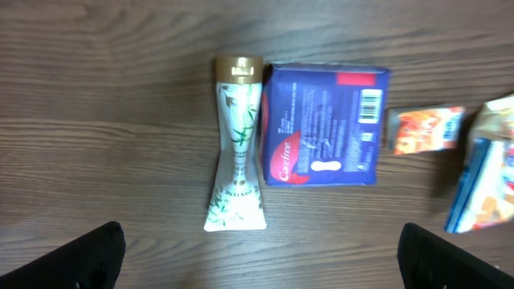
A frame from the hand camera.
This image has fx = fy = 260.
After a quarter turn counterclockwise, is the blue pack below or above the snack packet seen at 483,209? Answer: Below.
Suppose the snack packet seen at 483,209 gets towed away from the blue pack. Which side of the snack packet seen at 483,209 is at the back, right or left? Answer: Left.
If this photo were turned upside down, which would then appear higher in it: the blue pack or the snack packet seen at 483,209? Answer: The snack packet.
